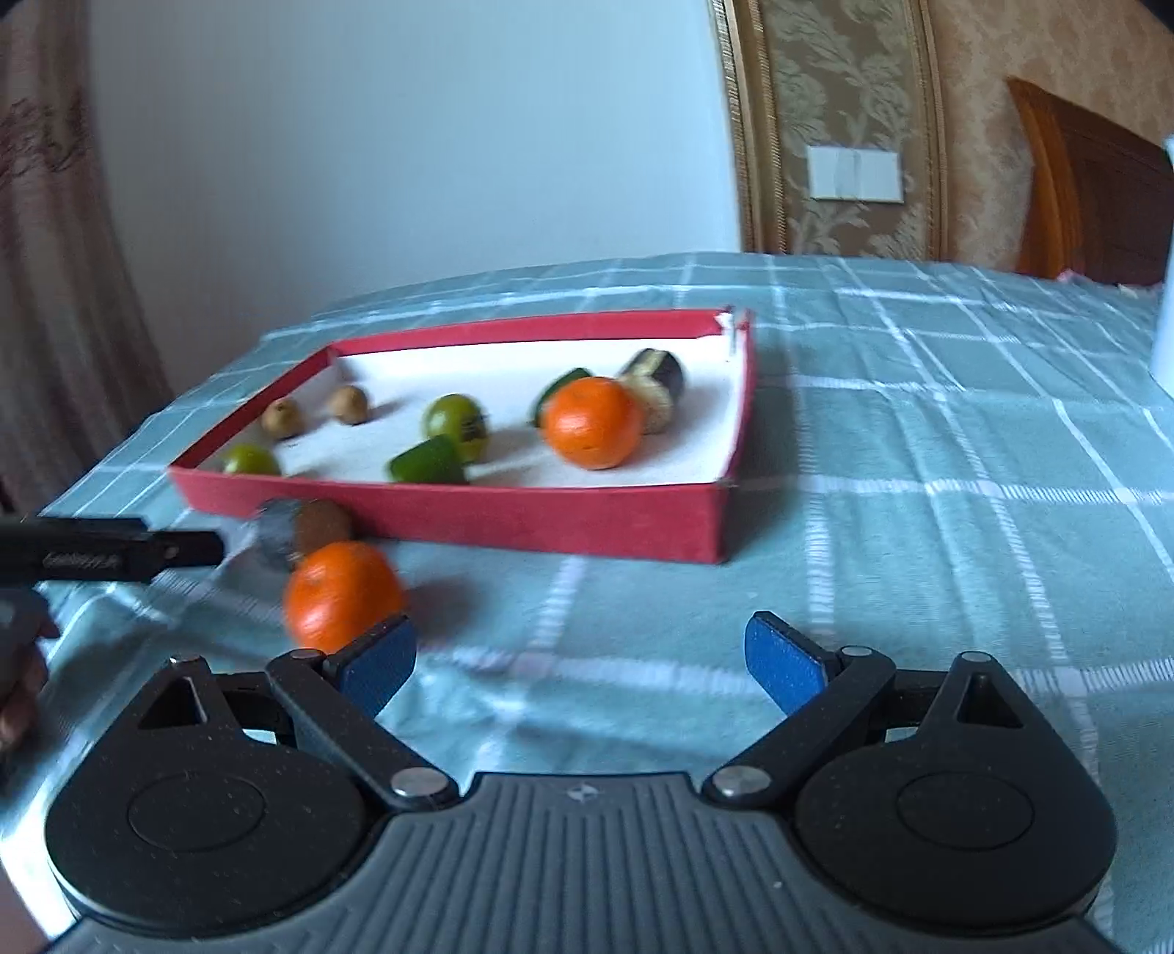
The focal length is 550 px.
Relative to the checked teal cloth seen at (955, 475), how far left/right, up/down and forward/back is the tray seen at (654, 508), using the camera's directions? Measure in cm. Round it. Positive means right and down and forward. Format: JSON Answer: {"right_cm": -15, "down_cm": 1, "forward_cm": -3}
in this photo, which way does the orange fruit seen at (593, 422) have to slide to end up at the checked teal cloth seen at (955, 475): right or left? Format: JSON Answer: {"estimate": "right"}
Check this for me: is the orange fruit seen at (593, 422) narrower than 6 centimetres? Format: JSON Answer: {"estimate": true}
